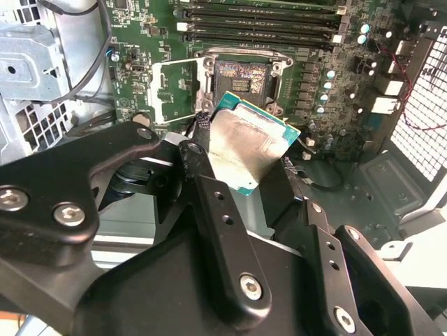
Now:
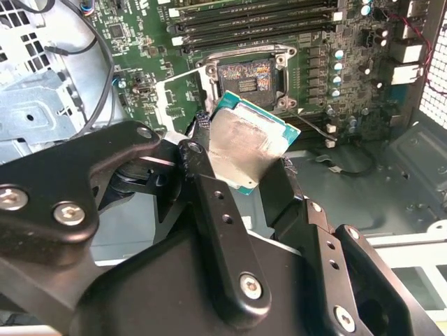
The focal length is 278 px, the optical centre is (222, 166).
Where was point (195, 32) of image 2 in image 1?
[201, 22]
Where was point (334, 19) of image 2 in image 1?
[333, 40]
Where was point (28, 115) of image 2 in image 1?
[9, 67]
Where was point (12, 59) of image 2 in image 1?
[1, 4]
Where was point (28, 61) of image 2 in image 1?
[18, 10]
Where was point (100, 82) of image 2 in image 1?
[92, 50]
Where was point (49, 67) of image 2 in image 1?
[38, 22]
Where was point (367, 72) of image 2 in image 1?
[351, 96]
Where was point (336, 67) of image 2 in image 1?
[325, 86]
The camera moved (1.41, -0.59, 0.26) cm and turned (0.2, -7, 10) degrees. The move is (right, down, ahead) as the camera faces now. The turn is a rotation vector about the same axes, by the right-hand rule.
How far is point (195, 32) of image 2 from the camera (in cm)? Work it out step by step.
In image 1: (201, 22)
Lens distortion: small
Corrected for the turn = (201, 22) rotated by (-0.2, 7, -10) degrees = (210, 27)
Parallax in x = 210 - 195 = 15 px
Pixels from centre = 210 - 222 = -12 px
Depth = (focal length * move right - pixels from centre * move ahead) / parallax = (278 * 1.41 - (-12) * 0.26) / 15 = (391.98 - (-3.12)) / 15 = 395.1 / 15 = 26.3 cm
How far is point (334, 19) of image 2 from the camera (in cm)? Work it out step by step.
In image 1: (333, 40)
Lens distortion: small
Corrected for the turn = (333, 40) rotated by (-0.2, 7, -10) degrees = (349, 13)
Parallax in x = 349 - 334 = 15 px
Pixels from centre = 349 - 222 = 127 px
Depth = (focal length * move right - pixels from centre * move ahead) / parallax = (278 * 1.41 - 127 * 0.26) / 15 = (391.98 - 33.02) / 15 = 358.96 / 15 = 23.9 cm
